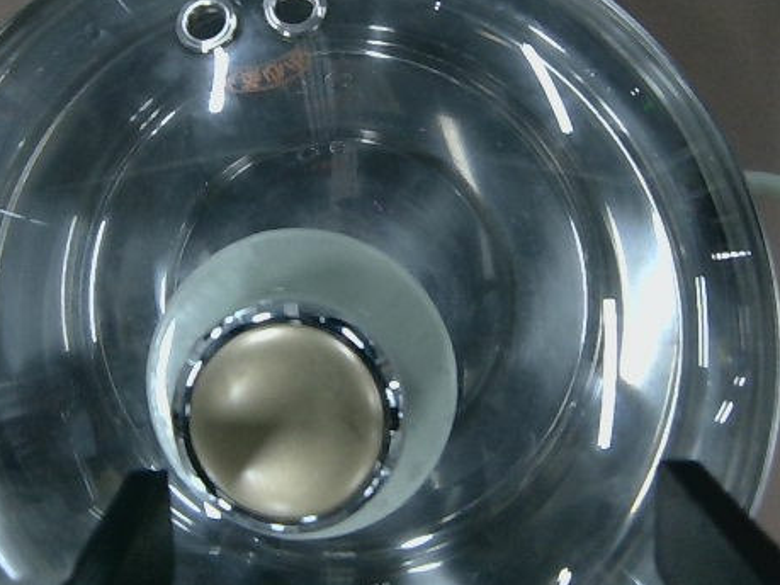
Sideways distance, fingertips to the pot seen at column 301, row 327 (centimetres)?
left: 2.1 centimetres

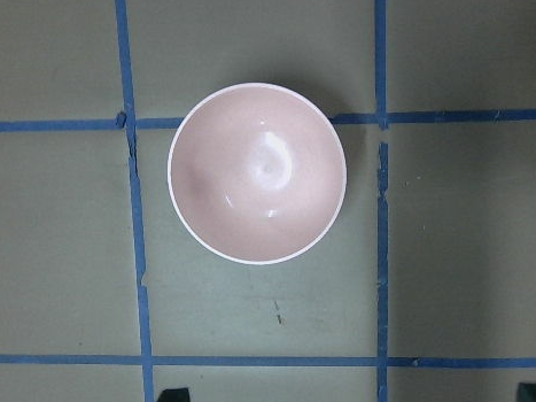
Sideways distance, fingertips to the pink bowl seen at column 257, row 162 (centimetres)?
left: 6.3 centimetres

